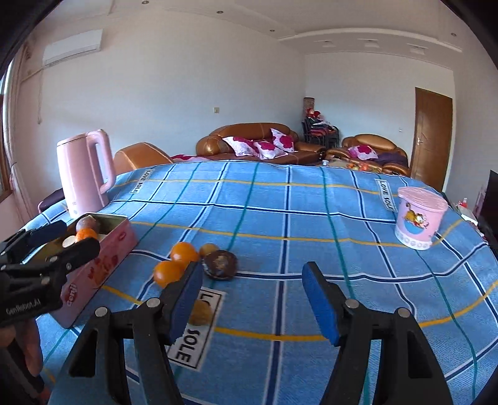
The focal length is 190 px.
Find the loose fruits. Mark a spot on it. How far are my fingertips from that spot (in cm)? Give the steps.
Where the fingertips would meet: at (253, 267), depth ~ 12.9 cm
Loose fruits: at (220, 264), depth ~ 20.9 cm
Forward = object depth - fingertip depth = 20.9 - 12.9 = 8.0 cm
Right of the fingertips ~ -3.6 cm
Down from the fingertips ~ 2.0 cm
Straight-line distance = sqrt(forward**2 + right**2 + down**2) = sqrt(8.0**2 + (-3.6)**2 + 2.0**2) = 9.0 cm
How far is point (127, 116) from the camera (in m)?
1.712
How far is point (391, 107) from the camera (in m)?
2.577
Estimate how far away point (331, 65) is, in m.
3.029
